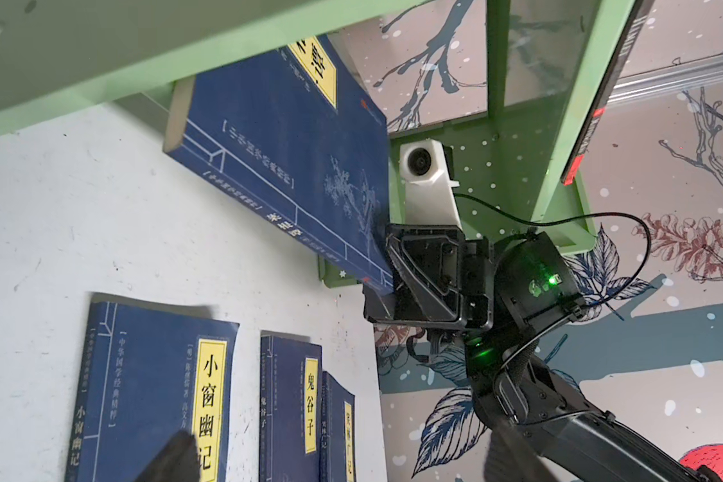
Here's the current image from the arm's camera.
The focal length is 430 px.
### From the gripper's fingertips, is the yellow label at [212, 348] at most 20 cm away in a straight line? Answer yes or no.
No

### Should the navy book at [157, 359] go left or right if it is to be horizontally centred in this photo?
right

